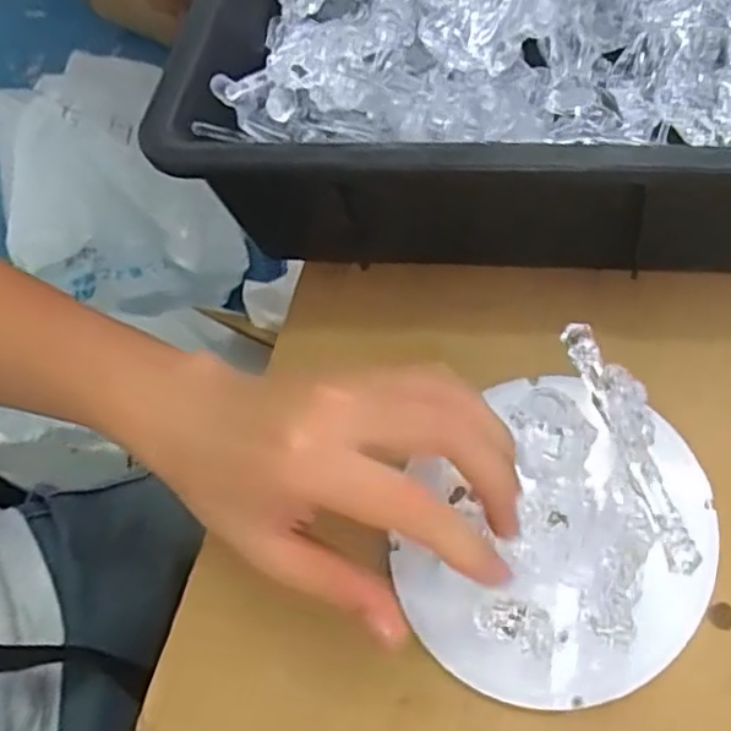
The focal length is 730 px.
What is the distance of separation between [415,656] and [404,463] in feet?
0.317

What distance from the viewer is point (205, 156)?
30.7cm

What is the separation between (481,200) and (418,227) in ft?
0.120

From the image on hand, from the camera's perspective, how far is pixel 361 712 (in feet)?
0.942

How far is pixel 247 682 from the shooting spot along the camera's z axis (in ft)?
0.989

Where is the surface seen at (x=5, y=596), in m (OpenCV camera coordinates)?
(-0.181, 0.120, 0.447)

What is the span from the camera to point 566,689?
0.267 m

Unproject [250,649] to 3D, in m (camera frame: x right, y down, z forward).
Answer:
(-0.039, 0.109, 0.305)

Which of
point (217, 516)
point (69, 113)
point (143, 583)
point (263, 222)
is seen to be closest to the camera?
point (217, 516)

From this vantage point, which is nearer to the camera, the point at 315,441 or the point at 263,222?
the point at 315,441

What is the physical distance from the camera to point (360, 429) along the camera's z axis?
23.7 cm

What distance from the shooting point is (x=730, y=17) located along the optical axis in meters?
0.330

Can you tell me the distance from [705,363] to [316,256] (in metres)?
0.195

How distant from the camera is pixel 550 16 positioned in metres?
0.350

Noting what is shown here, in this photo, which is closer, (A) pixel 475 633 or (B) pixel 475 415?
(B) pixel 475 415

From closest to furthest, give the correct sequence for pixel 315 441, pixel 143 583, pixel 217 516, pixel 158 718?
pixel 315 441 < pixel 217 516 < pixel 158 718 < pixel 143 583

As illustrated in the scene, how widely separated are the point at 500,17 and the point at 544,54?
4.9 centimetres

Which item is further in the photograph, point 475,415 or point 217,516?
point 217,516

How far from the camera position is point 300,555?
0.250 metres

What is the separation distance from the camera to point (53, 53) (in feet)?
6.134

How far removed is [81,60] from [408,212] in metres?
1.209

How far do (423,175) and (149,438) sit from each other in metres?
0.144

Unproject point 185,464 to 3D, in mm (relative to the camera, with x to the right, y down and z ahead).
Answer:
(-59, 34, 284)
